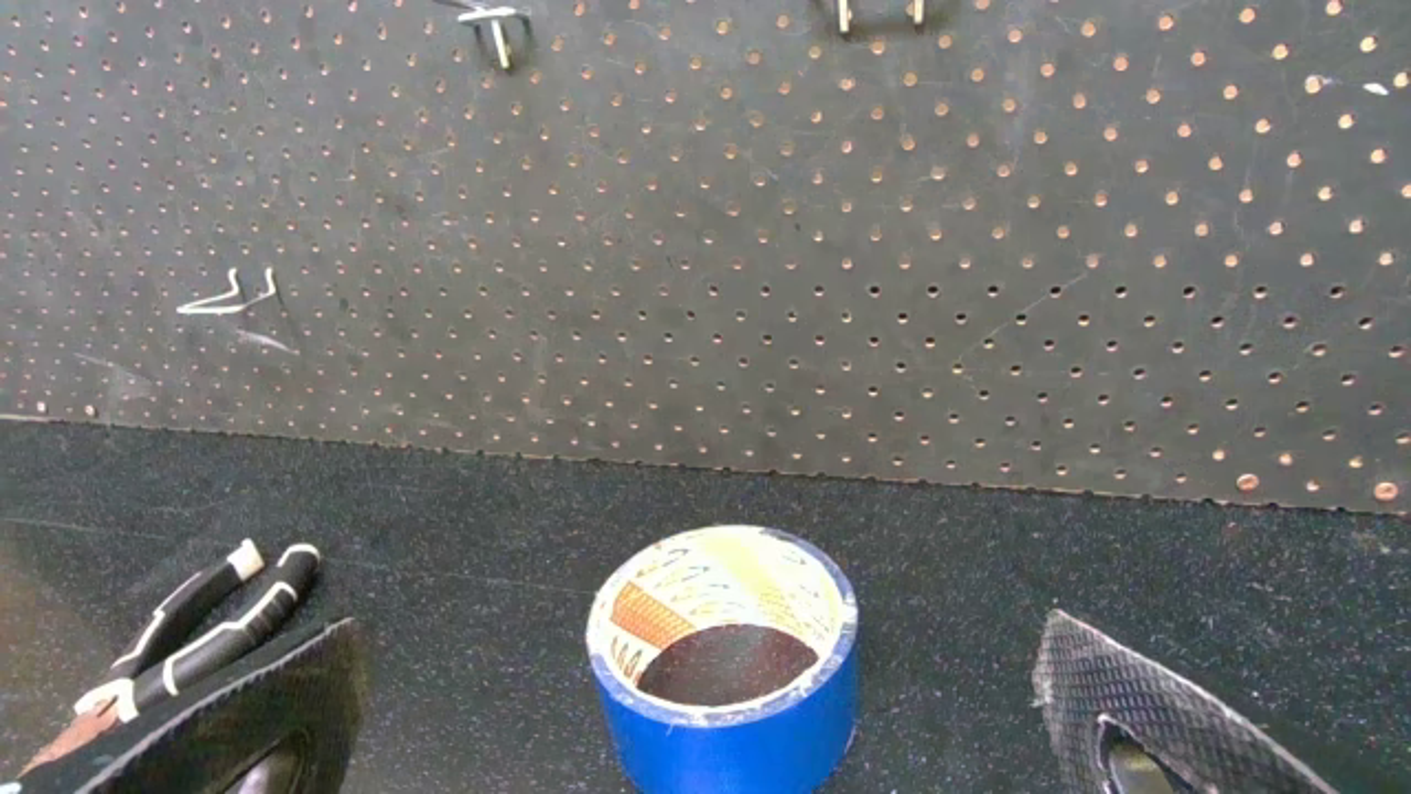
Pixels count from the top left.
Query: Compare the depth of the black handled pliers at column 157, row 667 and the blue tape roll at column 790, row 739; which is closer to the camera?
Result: blue tape roll
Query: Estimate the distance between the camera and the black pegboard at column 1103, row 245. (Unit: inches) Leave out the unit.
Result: 12.1
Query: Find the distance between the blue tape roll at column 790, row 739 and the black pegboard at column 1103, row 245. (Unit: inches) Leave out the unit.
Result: 9.5
